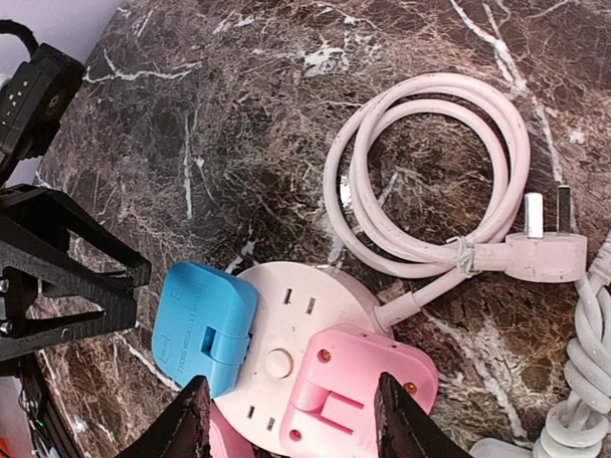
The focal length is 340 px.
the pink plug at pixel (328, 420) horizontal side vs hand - Right
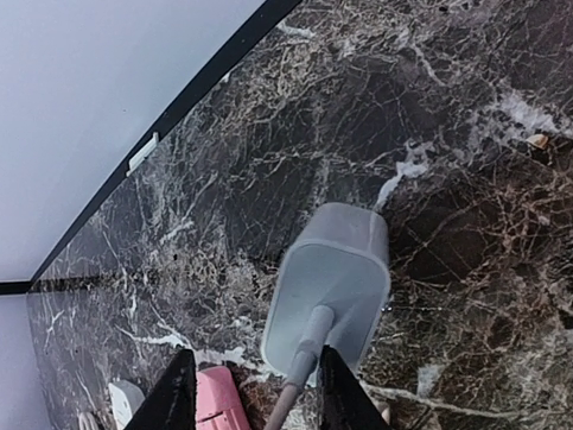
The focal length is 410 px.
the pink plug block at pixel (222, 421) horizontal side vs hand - Left
